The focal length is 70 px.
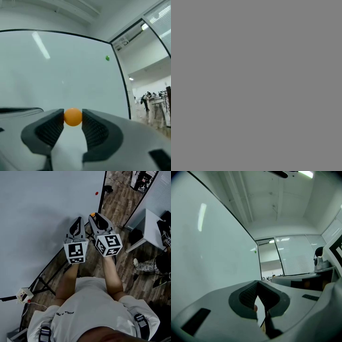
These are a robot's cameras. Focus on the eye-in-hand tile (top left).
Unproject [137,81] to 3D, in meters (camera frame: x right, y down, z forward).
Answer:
(2.209, -0.092, 2.783)

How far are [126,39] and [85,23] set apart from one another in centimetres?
172.0

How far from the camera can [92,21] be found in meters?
1.434

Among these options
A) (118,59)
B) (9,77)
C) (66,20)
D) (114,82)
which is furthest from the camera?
(66,20)

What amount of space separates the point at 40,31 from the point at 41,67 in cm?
24.8

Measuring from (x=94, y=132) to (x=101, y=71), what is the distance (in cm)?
33.1

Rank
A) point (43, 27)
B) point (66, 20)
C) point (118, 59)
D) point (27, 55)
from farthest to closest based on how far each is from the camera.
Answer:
point (66, 20) → point (43, 27) → point (118, 59) → point (27, 55)

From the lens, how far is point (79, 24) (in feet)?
4.953

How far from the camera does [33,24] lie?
0.735m

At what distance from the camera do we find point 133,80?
290.1 centimetres

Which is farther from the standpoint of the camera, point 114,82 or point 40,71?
point 114,82

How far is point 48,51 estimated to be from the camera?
0.925ft

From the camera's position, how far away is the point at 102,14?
1.225m

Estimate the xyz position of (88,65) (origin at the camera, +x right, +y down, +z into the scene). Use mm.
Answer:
(18, -100, 354)

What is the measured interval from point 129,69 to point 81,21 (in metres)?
2.336

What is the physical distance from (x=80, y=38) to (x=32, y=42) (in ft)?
0.957

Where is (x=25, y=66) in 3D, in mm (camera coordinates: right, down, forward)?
(-251, -74, 225)

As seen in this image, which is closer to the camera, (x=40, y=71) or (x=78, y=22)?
(x=40, y=71)

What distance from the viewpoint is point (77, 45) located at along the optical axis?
358mm

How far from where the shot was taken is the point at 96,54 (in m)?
0.400

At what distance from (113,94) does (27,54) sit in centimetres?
46.9

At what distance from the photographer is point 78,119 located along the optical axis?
0.112 metres
